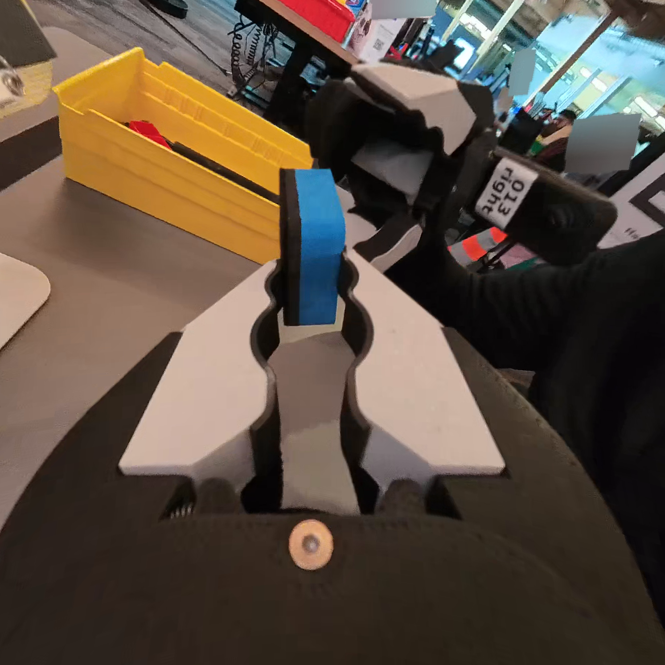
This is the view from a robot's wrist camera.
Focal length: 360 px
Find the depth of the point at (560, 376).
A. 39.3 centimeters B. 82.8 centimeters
A
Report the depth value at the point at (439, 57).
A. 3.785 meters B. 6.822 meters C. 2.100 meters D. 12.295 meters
C
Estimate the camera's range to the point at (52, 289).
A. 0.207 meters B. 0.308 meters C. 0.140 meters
B
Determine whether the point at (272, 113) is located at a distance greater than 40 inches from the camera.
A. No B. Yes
B
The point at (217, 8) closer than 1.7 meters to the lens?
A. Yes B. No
B
